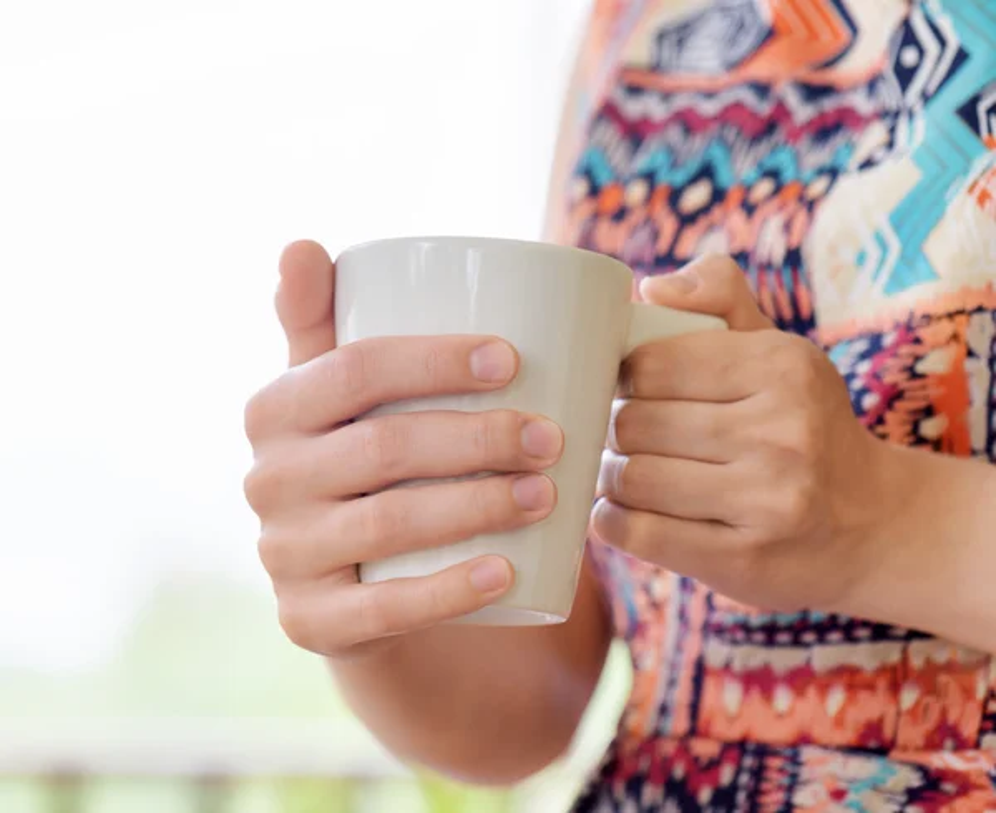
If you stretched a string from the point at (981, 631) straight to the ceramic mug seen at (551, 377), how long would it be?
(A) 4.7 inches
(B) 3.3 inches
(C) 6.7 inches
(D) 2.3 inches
C
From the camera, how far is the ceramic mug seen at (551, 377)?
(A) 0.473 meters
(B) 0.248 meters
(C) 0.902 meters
A
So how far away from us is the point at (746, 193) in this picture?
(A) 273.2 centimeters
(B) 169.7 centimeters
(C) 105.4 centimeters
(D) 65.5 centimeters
D
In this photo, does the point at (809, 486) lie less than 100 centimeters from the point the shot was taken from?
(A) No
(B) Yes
B
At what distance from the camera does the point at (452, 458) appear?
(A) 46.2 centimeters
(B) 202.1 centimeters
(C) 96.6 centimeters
A
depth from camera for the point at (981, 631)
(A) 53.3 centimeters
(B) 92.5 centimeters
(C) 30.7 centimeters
A
